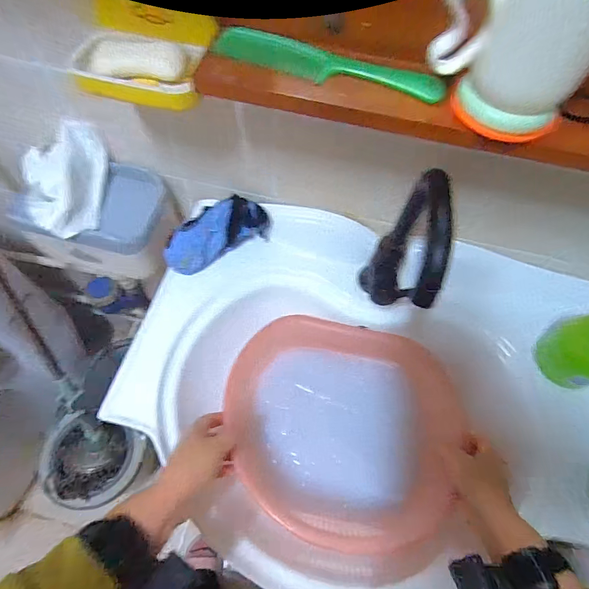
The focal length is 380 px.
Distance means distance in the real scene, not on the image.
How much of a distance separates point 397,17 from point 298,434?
514 millimetres

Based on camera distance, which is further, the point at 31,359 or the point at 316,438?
the point at 31,359

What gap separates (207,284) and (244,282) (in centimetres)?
5.9

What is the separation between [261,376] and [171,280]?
20.1 cm

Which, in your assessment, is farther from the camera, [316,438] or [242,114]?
[316,438]

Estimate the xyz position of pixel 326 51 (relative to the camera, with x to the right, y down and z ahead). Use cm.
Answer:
(2.9, -22.2, 34.3)

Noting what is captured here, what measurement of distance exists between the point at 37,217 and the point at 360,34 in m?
0.476

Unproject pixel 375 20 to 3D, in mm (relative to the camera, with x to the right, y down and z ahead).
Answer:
(70, -238, 326)

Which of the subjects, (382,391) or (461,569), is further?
(382,391)

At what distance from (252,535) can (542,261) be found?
57.8 cm

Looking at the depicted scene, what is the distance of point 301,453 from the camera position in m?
0.552

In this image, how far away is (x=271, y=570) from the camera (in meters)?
0.432

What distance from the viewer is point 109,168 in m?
0.582

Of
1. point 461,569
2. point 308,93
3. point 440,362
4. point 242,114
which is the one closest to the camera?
point 308,93

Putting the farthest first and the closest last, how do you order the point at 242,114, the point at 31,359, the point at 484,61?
1. the point at 31,359
2. the point at 242,114
3. the point at 484,61

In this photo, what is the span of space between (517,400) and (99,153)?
71.9 centimetres

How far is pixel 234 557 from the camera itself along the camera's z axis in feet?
1.418

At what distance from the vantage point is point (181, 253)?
1.846 feet

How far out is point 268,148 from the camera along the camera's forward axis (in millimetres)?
520

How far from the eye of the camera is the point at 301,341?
61.2 cm

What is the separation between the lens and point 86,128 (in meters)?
0.552

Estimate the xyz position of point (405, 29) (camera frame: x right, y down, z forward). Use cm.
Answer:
(9.5, -22.7, 32.2)

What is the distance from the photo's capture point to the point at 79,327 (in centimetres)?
99.9
